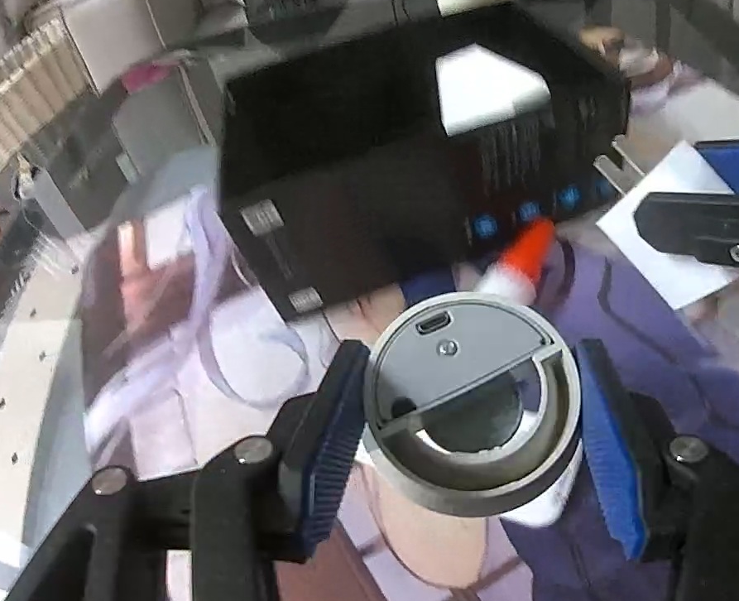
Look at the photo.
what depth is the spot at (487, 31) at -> Close to 25.7 cm.
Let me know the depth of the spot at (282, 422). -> Its depth is about 9.7 cm.
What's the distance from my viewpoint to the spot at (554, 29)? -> 21.2 cm, roughly.
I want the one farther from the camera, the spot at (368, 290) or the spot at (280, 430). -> Probably the spot at (368, 290).
